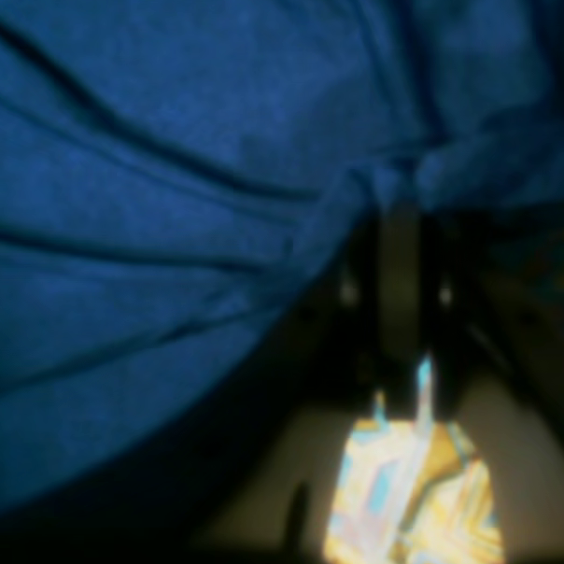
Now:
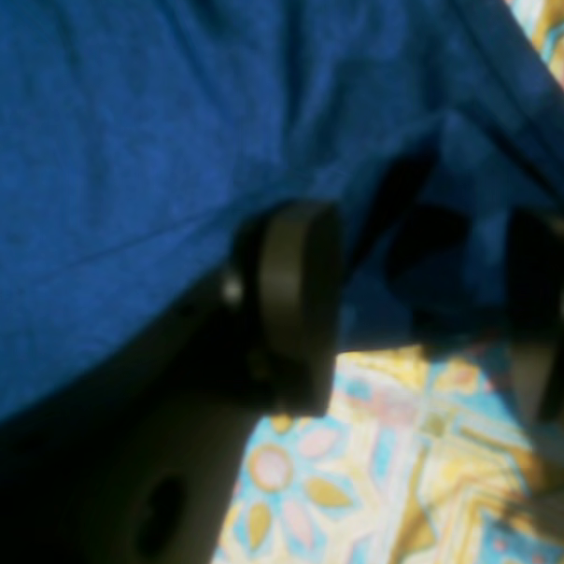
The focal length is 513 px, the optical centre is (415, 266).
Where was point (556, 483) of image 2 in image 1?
out of view
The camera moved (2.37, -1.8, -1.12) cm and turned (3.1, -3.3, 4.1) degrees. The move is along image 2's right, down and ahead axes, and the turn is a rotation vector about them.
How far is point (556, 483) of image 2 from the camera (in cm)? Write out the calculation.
In image 1: out of view, so can't triangulate
Depth ≈ 16.9 cm
